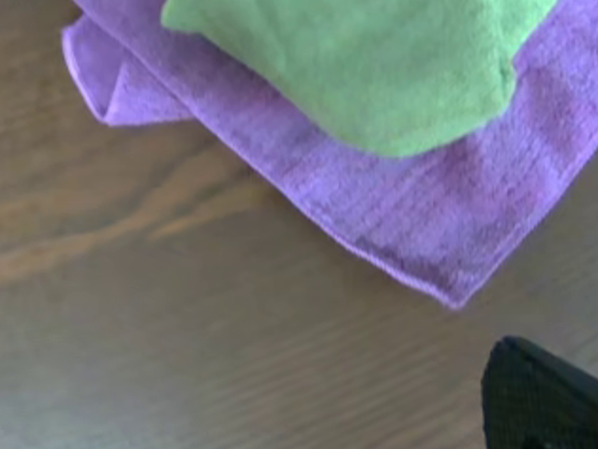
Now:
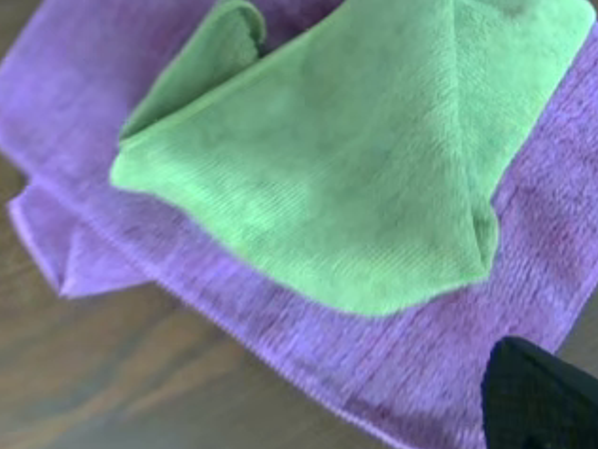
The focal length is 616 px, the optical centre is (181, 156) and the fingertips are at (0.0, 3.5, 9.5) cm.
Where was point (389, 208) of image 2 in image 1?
[422, 46]
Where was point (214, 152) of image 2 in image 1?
out of view
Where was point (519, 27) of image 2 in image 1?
out of view
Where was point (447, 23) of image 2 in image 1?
out of view
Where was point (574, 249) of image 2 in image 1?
[574, 123]
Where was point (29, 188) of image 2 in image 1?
[82, 20]
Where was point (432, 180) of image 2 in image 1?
[464, 22]
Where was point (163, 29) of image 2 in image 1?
out of view
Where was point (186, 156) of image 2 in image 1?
out of view
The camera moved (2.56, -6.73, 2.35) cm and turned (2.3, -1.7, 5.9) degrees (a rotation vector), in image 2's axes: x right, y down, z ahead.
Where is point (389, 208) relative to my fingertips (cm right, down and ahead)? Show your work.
In image 1: (422, 46)
Lens distortion: small
With the camera's turn undone = (422, 46) rotated by (-2.3, 1.7, -5.9) degrees = (430, 45)
Shift in y = 45 − 208 = -163 px
Pixels from centre = 45 − 156 = -111 px
Depth = (focal length × move down − pixels from centre × move ahead) / shift = (616 × (-6.73) − (-111) × 2.35) / (-163) = (-4145.68 − (-260.85)) / (-163) = -3884.83 / (-163) = 23.8 cm
Right of the camera = (x − centre x) × depth / focal length = (389 − 181) × 23.8 / 616 = 8.0 cm
Down from the camera = (y − centre y) × depth / focal length = (208 − 156) × 23.8 / 616 = 2.0 cm
From the fingertips = (right, down, depth) − fingertips = (8.0, 2.0, 23.8) − (0.0, 3.5, 9.5) = (8.0, -1.5, 14.3) cm
If I closed now, would that point be between the fingertips? no
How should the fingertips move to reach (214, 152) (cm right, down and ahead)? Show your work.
In image 1: out of view, so can't triangulate
Estimated depth ≈ 25.8 cm
Right of the camera = (x − centre x) × depth / focal length = (214 − 181) × 25.8 / 616 = 1.4 cm
Down from the camera = (y − centre y) × depth / focal length = (152 − 156) × 25.8 / 616 = -0.2 cm
From the fingertips = (right, down, depth) − fingertips = (1.4, -0.2, 25.8) − (0.0, 3.5, 9.5) = (1.4, -3.7, 16.3) cm
If I closed now, would that point be between the fingertips? no
